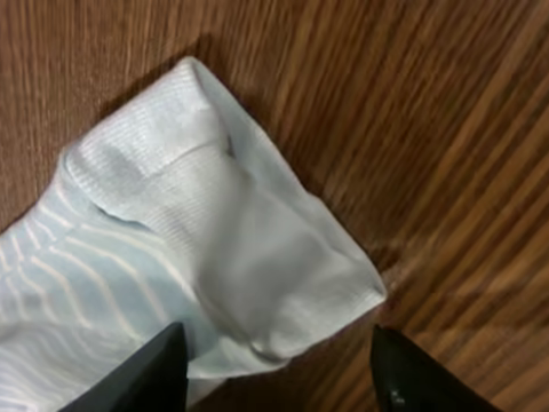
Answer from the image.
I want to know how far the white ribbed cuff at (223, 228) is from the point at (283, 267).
roughly 1.7 centimetres
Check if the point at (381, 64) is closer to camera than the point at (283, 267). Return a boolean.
true
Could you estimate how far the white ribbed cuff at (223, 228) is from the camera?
roughly 8.7 centimetres
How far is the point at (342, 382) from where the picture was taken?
roughly 11.7 centimetres
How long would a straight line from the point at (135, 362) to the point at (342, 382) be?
roughly 7.1 centimetres
